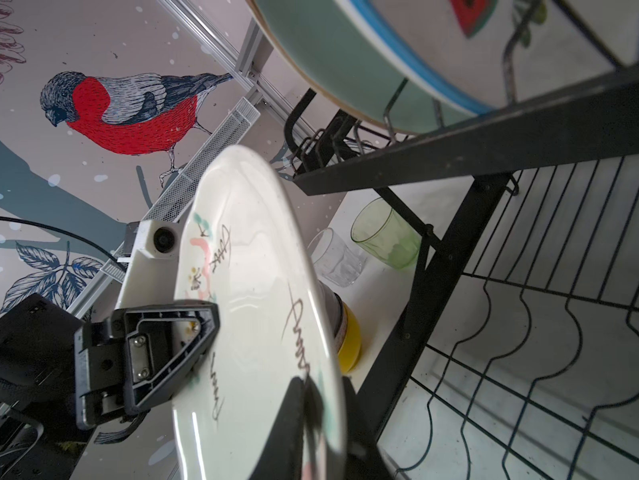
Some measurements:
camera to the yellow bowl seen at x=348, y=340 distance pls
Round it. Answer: Roughly 14 inches.
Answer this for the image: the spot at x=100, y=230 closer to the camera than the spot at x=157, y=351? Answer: No.
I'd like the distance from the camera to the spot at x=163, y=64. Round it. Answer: Roughly 25 inches.
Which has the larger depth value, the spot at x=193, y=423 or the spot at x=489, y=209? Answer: The spot at x=489, y=209.
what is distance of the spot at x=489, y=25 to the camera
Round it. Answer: Roughly 3 inches.
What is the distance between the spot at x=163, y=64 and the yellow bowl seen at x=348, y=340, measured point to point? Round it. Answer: Roughly 28 inches.
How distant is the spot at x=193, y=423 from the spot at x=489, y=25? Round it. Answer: Roughly 10 inches.
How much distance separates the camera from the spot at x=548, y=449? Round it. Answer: Roughly 8 inches.
